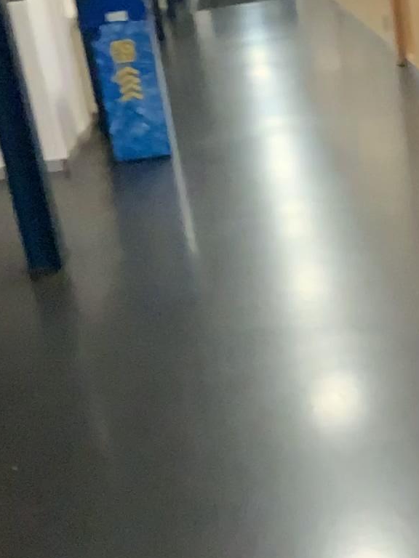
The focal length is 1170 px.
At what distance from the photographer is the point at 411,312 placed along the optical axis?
403cm

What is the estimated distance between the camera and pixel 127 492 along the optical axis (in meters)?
3.10

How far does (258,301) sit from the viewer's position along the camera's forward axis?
14.4 feet

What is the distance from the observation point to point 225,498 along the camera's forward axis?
2978 millimetres

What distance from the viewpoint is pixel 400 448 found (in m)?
3.08

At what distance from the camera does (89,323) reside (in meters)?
4.46

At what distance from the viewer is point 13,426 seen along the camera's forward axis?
12.0ft
